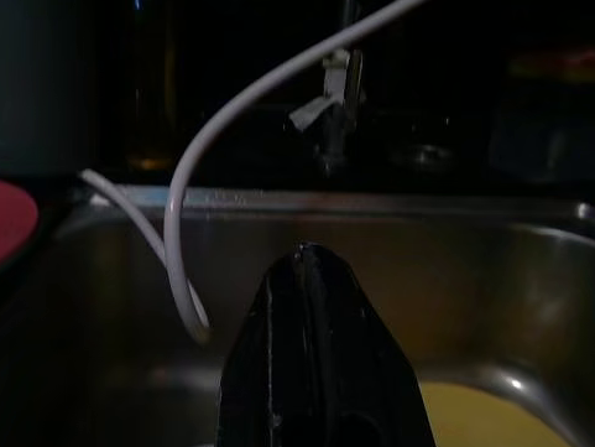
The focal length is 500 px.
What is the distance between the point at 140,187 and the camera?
0.471 m

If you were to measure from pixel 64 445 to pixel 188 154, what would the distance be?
0.260 m

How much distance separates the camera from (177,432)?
17.88 inches

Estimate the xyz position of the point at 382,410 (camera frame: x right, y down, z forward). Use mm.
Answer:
(11, 24, 67)

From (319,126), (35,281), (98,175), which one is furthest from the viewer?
(319,126)

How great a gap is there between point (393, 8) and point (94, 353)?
0.389m

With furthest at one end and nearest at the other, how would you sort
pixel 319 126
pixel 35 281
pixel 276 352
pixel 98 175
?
pixel 319 126 → pixel 98 175 → pixel 35 281 → pixel 276 352

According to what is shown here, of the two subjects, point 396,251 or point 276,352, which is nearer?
point 276,352

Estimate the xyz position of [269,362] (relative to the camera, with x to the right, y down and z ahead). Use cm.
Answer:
(-0.4, 2.0, 7.2)

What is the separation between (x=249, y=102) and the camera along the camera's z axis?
1.203 ft

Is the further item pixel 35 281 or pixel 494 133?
pixel 494 133

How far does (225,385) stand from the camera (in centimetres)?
7.5

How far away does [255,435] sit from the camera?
65 mm

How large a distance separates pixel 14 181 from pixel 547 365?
0.541 metres

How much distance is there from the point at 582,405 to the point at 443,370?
0.125 metres

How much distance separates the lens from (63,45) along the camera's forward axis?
1.307 feet

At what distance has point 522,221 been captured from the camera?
20.29 inches

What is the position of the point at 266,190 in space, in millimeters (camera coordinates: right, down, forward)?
(-32, -33, 496)

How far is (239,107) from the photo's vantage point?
1.188 feet

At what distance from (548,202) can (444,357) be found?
7.64 inches

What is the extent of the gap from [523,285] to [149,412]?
1.256 ft

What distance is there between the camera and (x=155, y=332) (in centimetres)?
48.0

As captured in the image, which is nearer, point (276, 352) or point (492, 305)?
point (276, 352)
